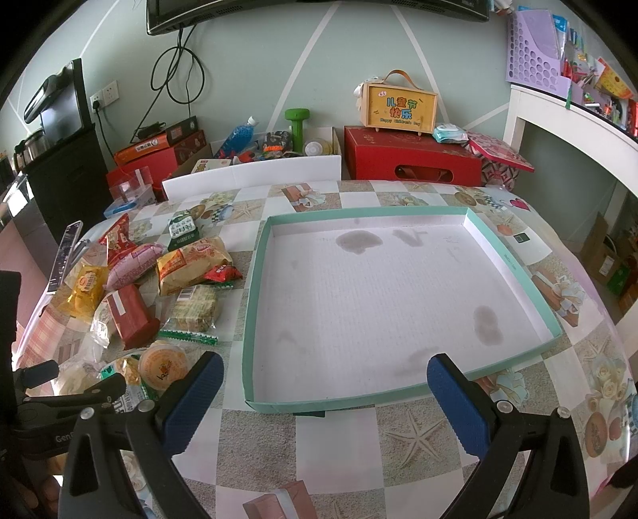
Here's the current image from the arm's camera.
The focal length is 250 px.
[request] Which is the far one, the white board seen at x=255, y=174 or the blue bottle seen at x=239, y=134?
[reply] the blue bottle
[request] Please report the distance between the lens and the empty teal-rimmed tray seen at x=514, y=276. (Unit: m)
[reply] 0.227 meters
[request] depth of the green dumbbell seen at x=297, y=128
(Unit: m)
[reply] 0.609 meters
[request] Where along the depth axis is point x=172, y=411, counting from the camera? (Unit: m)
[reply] 0.061 meters
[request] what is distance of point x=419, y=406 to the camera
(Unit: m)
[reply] 0.167 meters
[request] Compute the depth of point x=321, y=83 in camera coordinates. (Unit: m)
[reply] 0.546 meters
